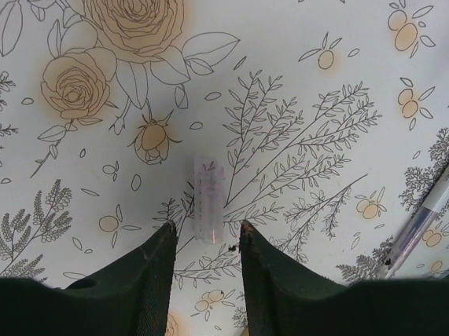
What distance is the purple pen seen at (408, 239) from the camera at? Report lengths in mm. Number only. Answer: 189
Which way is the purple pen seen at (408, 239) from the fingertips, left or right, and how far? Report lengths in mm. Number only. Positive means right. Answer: 124
